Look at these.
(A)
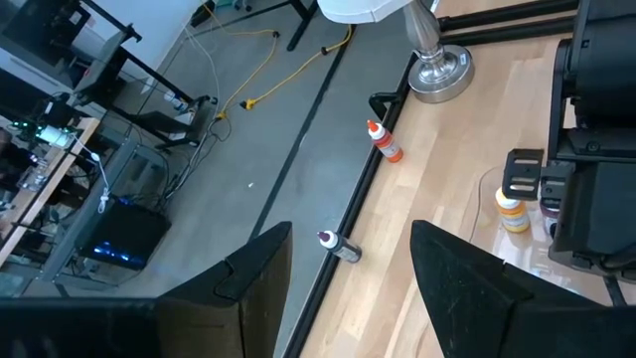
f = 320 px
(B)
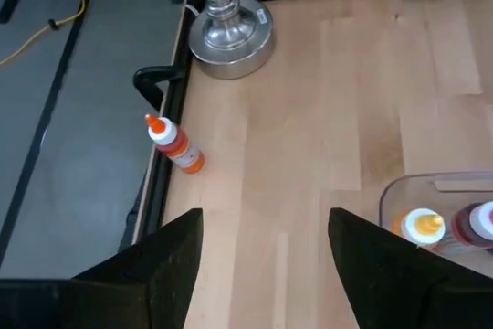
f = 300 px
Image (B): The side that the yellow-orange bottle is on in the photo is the left.
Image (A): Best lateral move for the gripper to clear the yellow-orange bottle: left.
